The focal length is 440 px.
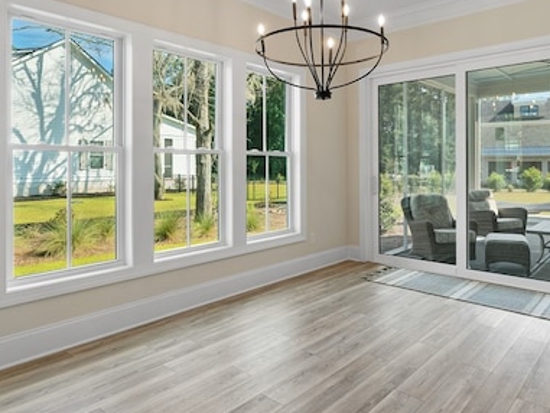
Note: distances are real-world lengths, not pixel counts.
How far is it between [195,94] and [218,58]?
1.43ft

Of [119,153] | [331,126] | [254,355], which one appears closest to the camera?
[254,355]

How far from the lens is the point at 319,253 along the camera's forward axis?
5611 millimetres

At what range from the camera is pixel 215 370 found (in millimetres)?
2829

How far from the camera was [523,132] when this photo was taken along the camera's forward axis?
4371 mm

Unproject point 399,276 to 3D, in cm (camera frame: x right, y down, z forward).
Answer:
(148, 83, 503)

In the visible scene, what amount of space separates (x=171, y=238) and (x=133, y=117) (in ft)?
3.63

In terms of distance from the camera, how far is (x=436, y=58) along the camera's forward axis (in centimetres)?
497

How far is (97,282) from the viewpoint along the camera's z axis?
356 centimetres

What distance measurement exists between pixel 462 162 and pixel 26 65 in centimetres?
414

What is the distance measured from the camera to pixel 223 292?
4447 millimetres

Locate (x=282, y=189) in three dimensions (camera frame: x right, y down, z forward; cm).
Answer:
(11, -19, 527)

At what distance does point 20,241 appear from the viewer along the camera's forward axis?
332 cm

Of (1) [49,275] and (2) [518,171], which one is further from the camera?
(2) [518,171]

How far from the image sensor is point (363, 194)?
586 centimetres

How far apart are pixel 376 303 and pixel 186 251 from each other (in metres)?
1.86

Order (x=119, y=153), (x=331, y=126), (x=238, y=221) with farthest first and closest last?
1. (x=331, y=126)
2. (x=238, y=221)
3. (x=119, y=153)

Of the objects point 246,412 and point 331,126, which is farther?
point 331,126

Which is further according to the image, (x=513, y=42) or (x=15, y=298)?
(x=513, y=42)

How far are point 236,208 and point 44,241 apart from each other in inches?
69.2

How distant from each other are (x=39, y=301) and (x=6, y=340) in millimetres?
307

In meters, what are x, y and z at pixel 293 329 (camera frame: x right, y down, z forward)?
(0.16, 1.00, 3.49)

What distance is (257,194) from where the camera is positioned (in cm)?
497
